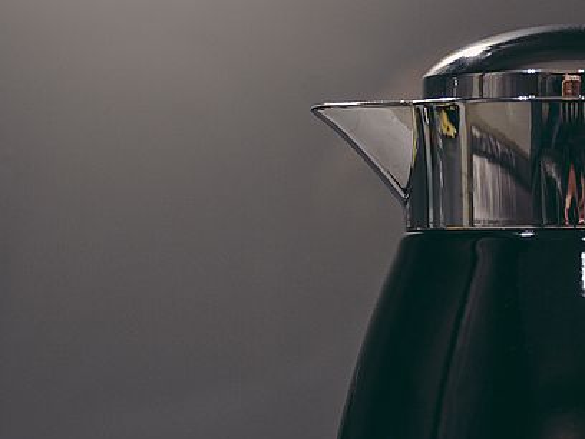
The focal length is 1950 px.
- Could you estimate how far the pouring spout at column 377, row 138 is from the camera in cm? Answer in a sentence.
- The z-distance from the camera to the pouring spout at column 377, row 138 is 53.9 cm.
